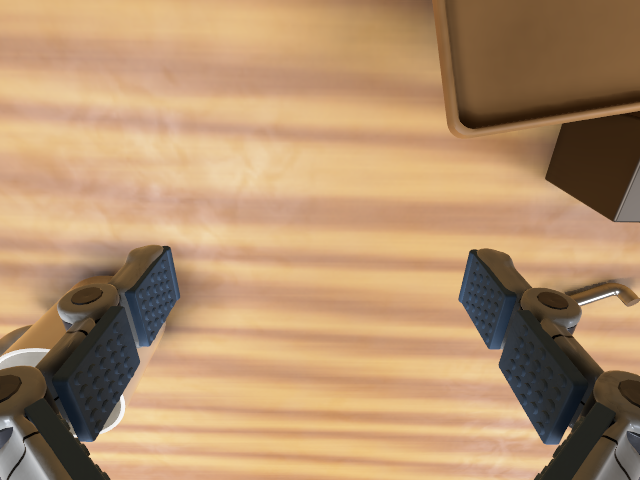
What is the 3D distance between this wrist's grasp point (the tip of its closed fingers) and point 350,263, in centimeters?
19.7

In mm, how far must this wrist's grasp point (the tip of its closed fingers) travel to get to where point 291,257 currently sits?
194

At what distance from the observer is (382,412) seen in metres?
0.431

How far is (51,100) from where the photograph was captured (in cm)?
26.8

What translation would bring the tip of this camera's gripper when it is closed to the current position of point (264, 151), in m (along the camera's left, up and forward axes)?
(0.043, 0.080, 0.147)

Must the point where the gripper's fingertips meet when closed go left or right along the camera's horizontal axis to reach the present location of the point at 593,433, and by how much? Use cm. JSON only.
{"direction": "right", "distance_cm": 5.2}

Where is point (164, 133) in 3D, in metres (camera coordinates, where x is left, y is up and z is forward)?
(0.116, 0.080, 0.280)

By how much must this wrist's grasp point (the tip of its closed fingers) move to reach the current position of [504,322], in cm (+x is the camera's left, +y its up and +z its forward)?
(-5.6, -1.3, -2.5)

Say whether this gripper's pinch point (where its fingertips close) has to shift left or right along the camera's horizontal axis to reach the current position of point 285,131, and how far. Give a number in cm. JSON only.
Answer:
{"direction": "left", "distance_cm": 2.6}

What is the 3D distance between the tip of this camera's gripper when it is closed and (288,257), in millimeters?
194

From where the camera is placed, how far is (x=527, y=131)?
28.0cm

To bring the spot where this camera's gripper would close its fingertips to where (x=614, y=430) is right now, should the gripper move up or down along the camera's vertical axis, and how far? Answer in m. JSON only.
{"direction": "down", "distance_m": 0.025}

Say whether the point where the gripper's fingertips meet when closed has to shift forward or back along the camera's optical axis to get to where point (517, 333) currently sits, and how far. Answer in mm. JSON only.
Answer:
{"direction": "back", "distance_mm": 36}

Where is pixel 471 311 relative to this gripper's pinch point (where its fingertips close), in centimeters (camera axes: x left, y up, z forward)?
(-5.3, -1.3, -0.8)

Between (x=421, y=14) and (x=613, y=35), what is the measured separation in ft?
0.354

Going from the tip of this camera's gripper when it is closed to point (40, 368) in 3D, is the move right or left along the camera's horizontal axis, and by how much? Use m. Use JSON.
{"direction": "left", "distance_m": 0.063}

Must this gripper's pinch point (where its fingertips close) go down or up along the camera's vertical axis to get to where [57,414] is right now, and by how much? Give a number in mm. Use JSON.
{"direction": "down", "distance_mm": 24}

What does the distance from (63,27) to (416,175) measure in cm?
26.6

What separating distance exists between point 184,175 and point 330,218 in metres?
0.122

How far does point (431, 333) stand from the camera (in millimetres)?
374
